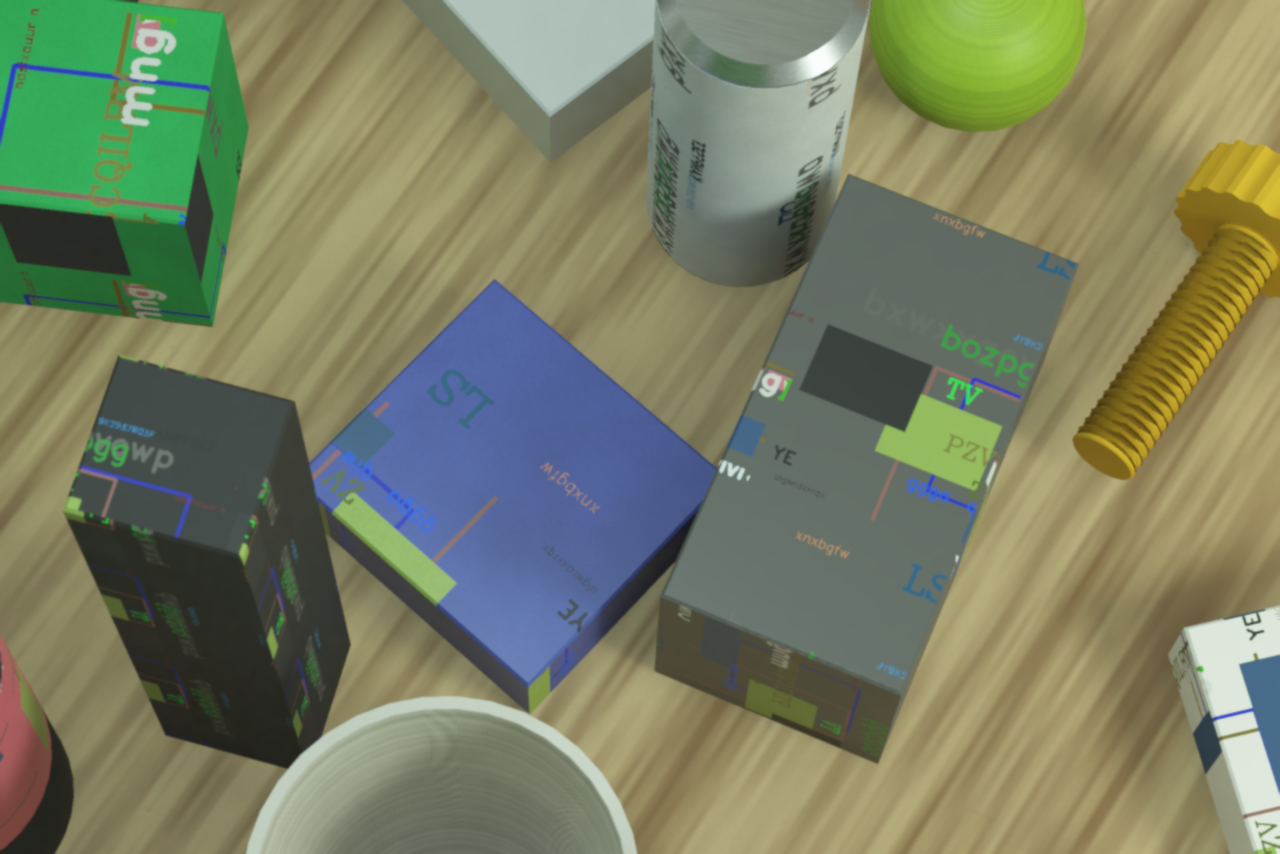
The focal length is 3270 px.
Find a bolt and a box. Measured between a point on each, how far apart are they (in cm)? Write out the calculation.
Bolt: at (1199, 307), depth: about 88.7 cm
Box: at (860, 467), depth: about 83.0 cm
Difference in the image plane: about 10.5 cm
Depth difference = 88.7 - 83.0 = 5.7 cm
Distance = sqrt(difference in the image plane^2 + depth difference^2) = sqrt(10.5^2 + 5.7^2) = 11.9 cm
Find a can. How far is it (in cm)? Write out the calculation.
Position in the image: (749, 130)
Edges: (649, 136), (844, 145)
Span in pixels = sqrt((844 - 649)^2 + (145 - 136)^2) = 195 px
Actual span: about 5.2 cm
Depth = focal length * actual span / span in pixels = 3270 * 5.2 / 195 = 87.2 cm
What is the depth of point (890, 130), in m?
0.94
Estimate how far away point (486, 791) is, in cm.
80.8
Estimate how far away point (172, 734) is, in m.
0.87
